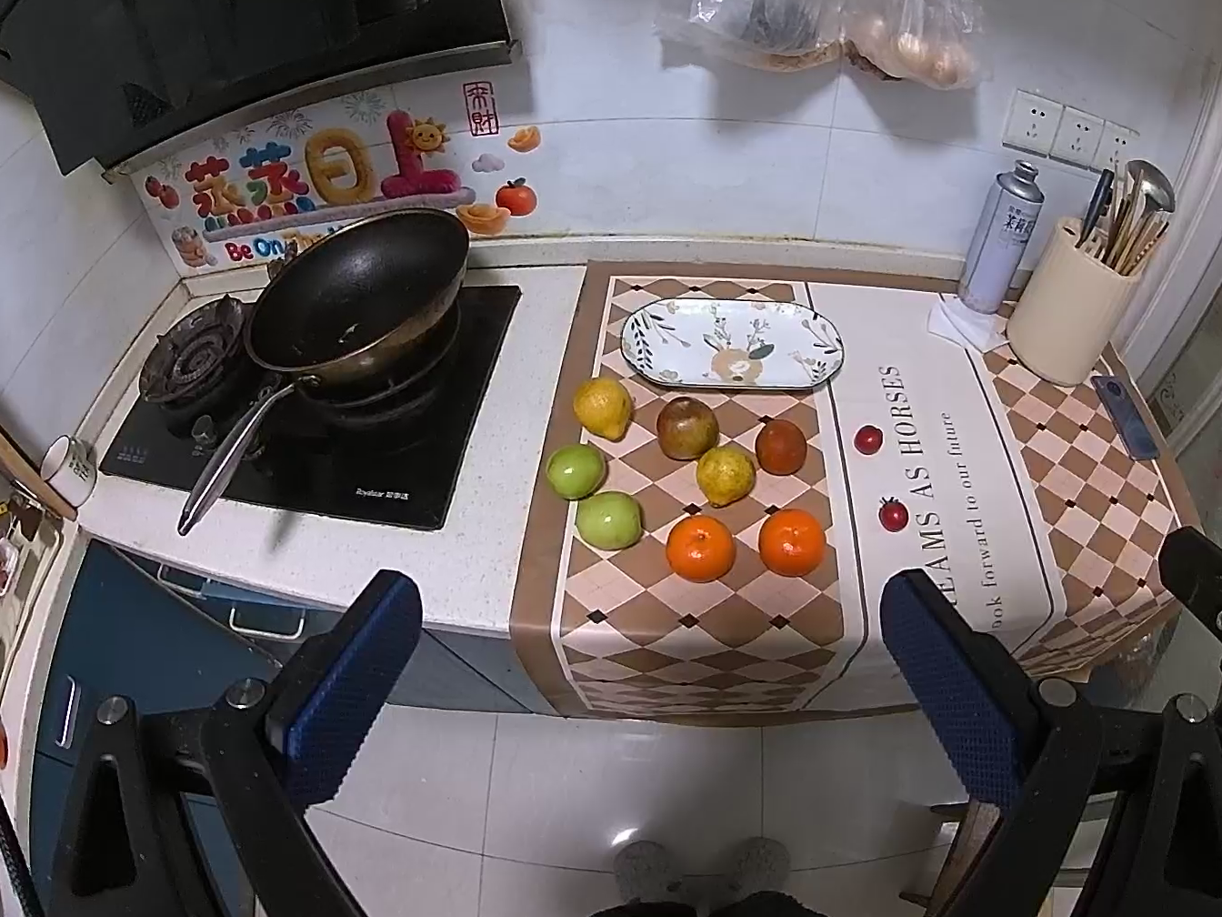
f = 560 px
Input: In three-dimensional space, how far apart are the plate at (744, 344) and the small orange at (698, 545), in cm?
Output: 30.6
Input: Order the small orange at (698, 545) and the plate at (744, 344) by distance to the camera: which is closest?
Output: small orange
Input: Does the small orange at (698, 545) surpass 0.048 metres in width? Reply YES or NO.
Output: YES
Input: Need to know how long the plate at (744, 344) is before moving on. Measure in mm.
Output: 278
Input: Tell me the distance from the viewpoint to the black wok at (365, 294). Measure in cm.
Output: 69.9
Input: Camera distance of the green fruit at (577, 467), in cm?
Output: 54.0
